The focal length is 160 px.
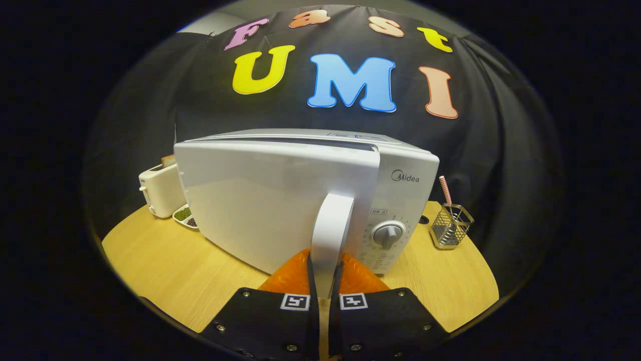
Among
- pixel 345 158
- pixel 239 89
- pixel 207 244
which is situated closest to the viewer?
pixel 345 158

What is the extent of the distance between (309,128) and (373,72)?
381 millimetres

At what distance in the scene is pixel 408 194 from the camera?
16.0 cm

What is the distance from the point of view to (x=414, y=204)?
16.4cm

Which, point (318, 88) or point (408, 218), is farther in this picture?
point (318, 88)

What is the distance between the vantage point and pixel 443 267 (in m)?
0.24

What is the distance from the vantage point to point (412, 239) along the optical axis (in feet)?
1.15

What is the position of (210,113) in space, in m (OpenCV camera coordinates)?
(-0.591, -0.434, 0.607)

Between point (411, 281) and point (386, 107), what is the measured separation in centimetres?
63.5

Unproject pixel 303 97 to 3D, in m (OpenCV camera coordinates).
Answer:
(-0.088, -0.417, 0.566)

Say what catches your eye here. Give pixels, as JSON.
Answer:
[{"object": "table", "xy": [165, 260]}, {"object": "microwave", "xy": [305, 195]}]

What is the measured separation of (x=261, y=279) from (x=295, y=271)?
0.641ft

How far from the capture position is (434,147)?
1.733 feet

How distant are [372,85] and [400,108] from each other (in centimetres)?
15.0

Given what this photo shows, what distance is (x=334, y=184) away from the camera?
11.8 centimetres

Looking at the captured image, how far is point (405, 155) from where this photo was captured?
0.14m

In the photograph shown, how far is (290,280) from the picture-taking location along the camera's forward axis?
0.294 ft
